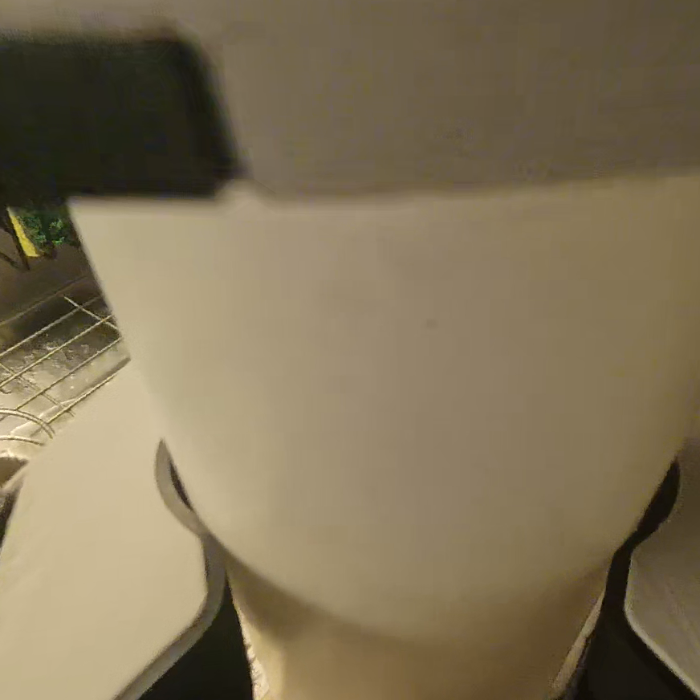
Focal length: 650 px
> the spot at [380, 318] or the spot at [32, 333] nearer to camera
The spot at [380, 318].
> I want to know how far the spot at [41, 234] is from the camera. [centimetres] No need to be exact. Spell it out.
Fifty centimetres.
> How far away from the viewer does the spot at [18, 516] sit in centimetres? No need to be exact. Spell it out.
Nine centimetres.
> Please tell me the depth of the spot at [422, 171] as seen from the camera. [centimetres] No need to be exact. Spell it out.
Two centimetres.
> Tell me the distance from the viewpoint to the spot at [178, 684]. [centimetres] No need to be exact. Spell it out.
Seven centimetres.
